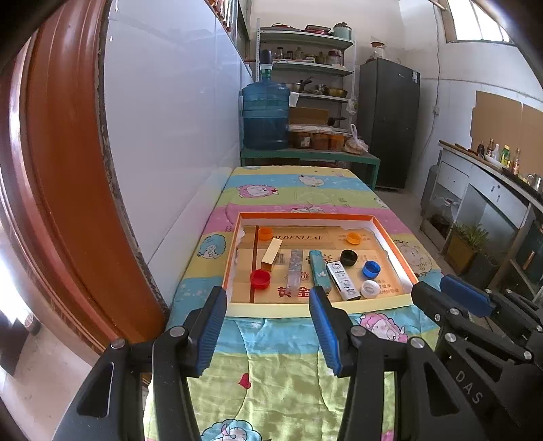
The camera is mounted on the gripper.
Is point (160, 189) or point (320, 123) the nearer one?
The nearer one is point (160, 189).

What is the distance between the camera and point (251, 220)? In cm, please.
The camera is 43.6 centimetres from point (251, 220).

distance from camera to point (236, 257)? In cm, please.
About 35.6 centimetres from the camera.

